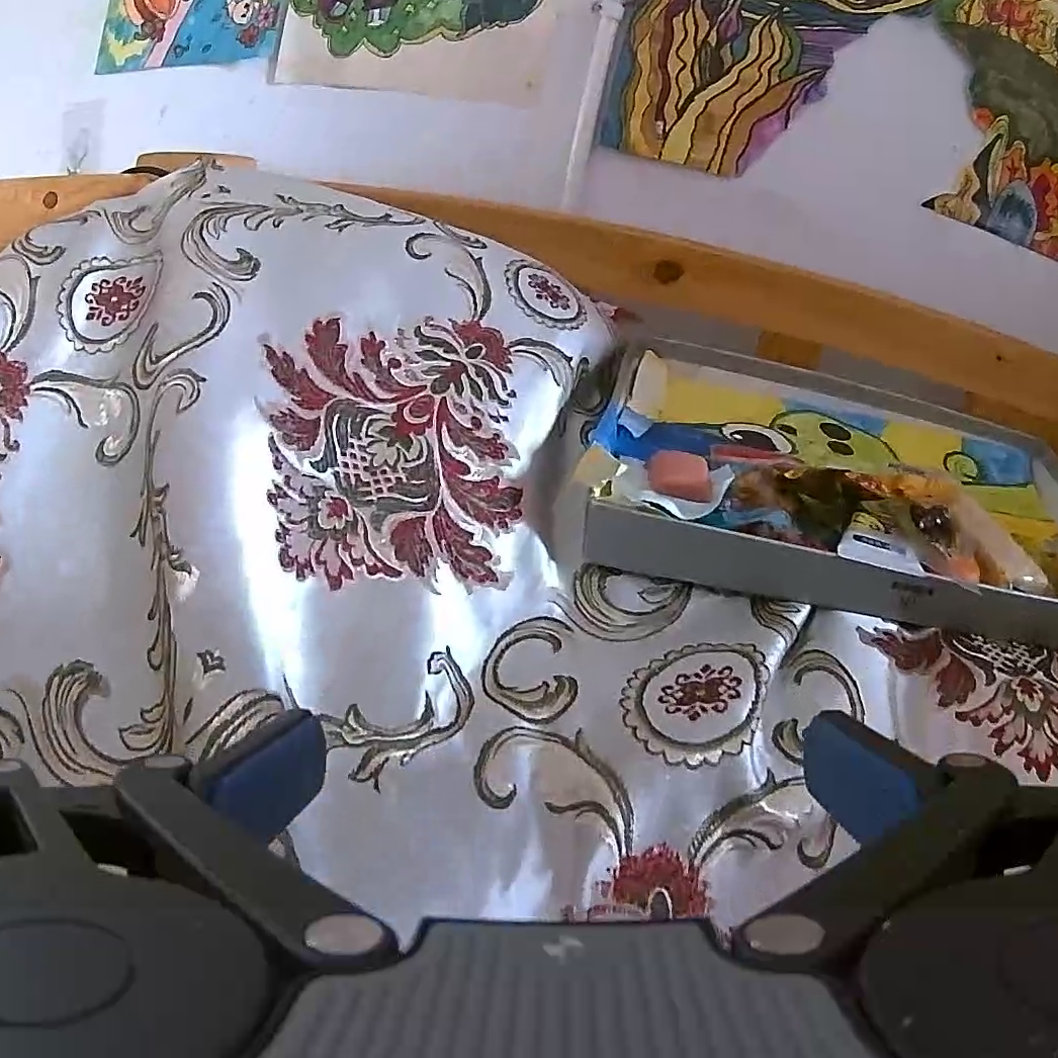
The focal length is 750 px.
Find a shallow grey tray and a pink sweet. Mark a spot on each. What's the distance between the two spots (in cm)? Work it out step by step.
Shallow grey tray: at (646, 541), depth: about 36.5 cm
Pink sweet: at (680, 473), depth: about 38.0 cm
Difference in the image plane: about 3.9 cm
Depth difference = 38.0 - 36.5 = 1.5 cm
Distance = sqrt(difference in the image plane^2 + depth difference^2) = sqrt(3.9^2 + 1.5^2) = 4.2 cm
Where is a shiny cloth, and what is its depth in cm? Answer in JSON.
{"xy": [236, 446], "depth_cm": 29.7}
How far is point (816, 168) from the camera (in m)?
0.567
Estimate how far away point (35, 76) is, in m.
0.589
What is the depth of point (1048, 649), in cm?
35.3
